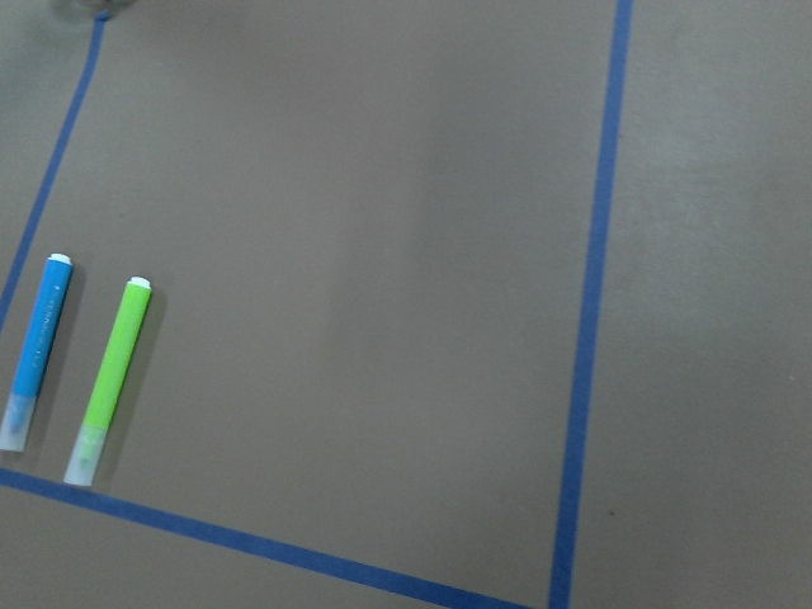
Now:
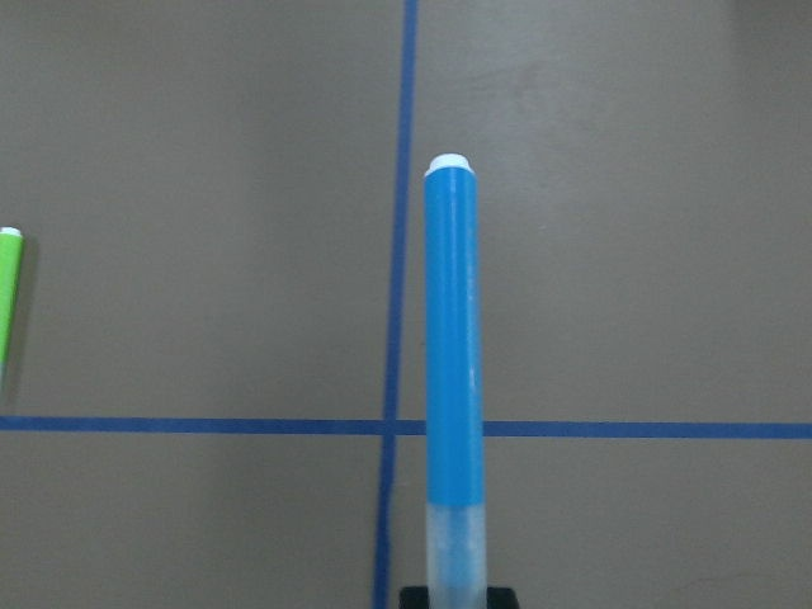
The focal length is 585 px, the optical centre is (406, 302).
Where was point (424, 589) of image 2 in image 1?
out of view
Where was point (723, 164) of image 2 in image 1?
out of view
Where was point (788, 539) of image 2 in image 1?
out of view
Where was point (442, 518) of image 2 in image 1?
out of view
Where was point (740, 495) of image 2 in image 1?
out of view
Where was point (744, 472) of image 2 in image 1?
out of view
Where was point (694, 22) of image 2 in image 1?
out of view
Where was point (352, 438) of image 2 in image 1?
out of view
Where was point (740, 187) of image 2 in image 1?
out of view
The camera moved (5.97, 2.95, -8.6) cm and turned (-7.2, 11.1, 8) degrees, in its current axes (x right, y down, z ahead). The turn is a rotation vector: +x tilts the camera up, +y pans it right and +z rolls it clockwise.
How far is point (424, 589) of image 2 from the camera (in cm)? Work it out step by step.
In image 1: out of view, so can't triangulate
Depth by eye ≈ 15.8 cm
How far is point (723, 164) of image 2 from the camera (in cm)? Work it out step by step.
In image 1: out of view, so can't triangulate
Depth by eye ≈ 41.5 cm
